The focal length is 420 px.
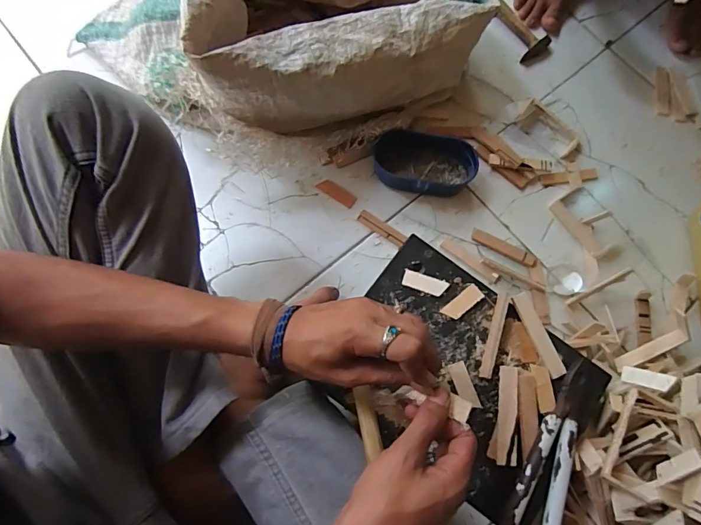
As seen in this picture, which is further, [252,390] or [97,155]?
[252,390]

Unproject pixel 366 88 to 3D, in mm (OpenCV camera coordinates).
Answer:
(23, -240, 581)

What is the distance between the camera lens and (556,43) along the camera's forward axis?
0.72 m

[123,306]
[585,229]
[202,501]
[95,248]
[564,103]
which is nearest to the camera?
[123,306]

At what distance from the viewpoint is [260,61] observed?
19.48 inches

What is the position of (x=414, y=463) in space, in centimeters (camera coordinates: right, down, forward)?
(4.8, 14.7, 30.6)

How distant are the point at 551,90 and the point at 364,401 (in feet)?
2.01

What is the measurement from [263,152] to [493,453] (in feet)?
1.50

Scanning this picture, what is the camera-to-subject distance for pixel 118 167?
37.1cm

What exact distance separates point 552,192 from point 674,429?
362 millimetres

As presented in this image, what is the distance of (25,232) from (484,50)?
69.5cm

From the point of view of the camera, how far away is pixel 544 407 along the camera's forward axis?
43.8cm

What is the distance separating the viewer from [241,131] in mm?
567

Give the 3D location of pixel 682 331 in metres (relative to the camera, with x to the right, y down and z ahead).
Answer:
(0.444, 0.092, 0.533)

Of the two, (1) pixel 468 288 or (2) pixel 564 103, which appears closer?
(1) pixel 468 288

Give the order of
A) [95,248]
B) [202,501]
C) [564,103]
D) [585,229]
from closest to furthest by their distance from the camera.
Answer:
[95,248], [202,501], [585,229], [564,103]

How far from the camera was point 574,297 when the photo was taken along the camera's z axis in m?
0.58

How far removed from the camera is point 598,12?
73.6 cm

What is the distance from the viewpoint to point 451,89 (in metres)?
0.69

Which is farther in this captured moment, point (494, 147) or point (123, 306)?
point (494, 147)

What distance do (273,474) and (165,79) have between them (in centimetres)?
50.9

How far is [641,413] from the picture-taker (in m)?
0.44

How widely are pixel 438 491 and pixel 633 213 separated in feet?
1.91
